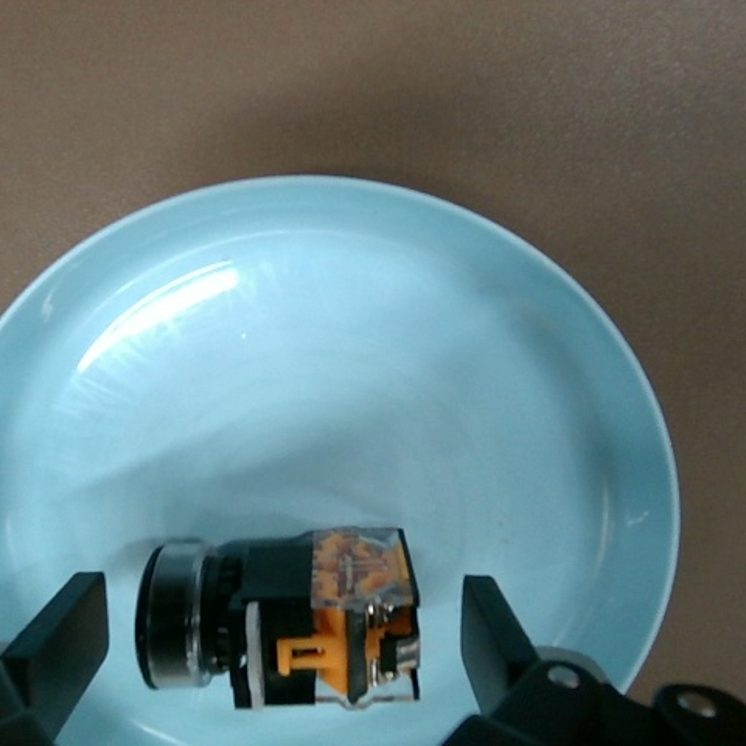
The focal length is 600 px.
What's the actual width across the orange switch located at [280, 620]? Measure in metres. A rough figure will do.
Maybe 0.04 metres.
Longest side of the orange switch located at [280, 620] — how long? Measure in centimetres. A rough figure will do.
About 7 centimetres, I think.
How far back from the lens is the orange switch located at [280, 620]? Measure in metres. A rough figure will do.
About 0.14 metres from the camera.
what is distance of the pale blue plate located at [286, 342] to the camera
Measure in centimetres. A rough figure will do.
Somewhere near 15 centimetres.
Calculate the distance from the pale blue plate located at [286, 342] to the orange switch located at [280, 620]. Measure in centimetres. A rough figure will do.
It's about 7 centimetres.
